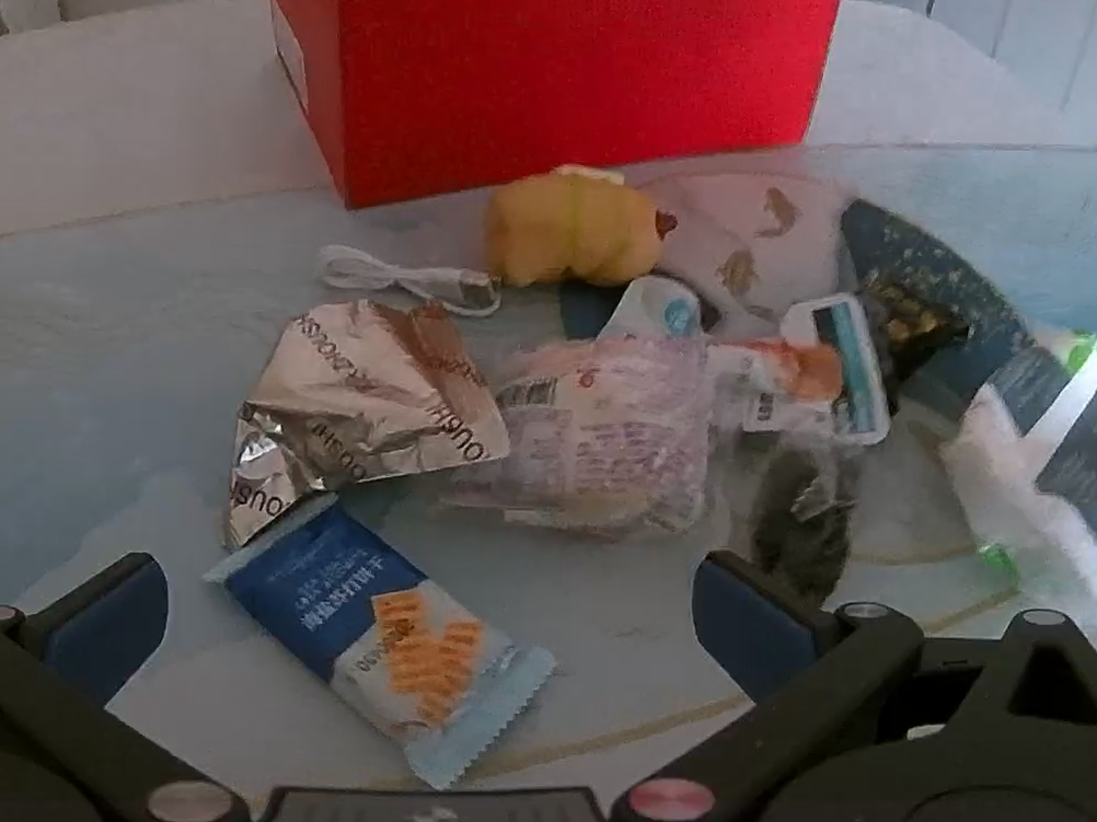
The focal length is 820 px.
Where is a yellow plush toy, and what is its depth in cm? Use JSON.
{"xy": [577, 220], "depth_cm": 31.5}
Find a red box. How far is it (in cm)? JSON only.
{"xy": [461, 33], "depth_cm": 33.5}
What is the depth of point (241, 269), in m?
0.355
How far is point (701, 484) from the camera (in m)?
0.231
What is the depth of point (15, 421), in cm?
29.1
